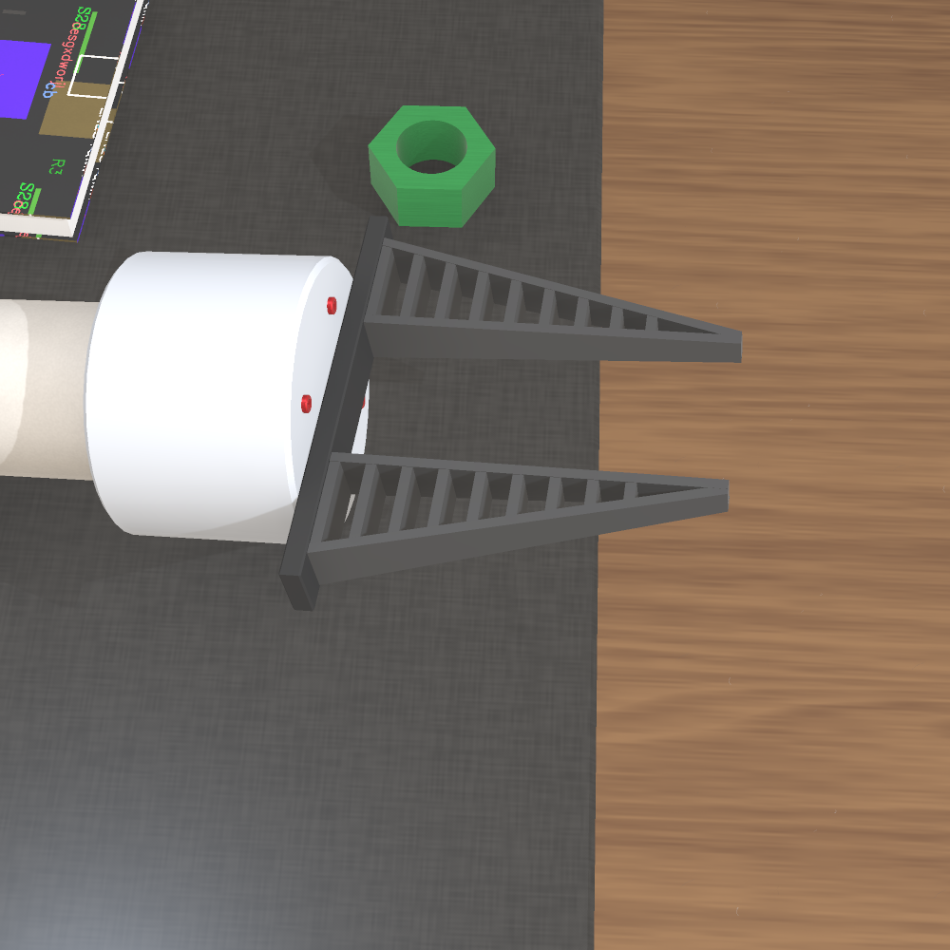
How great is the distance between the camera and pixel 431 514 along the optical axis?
18.03 inches

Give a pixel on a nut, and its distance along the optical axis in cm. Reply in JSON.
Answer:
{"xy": [426, 142], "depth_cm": 62.9}

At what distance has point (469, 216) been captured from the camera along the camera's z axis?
0.621 meters

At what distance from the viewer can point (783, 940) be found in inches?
45.24

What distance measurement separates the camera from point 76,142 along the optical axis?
0.624 m

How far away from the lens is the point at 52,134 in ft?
2.052

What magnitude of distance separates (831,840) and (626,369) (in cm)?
40.7

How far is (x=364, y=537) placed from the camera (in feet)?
1.495

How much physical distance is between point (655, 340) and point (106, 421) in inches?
5.90

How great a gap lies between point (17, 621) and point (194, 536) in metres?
0.082

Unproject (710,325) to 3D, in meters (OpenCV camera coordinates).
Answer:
(0.065, -0.041, 0.485)

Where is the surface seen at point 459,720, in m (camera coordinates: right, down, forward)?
(-0.005, 0.073, 0.521)

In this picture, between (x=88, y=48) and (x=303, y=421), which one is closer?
(x=303, y=421)

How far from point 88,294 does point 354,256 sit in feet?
0.303

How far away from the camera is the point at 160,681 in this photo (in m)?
0.528

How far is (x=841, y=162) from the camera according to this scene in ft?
4.929

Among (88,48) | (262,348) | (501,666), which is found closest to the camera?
(262,348)

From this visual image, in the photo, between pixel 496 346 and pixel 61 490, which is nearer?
pixel 496 346
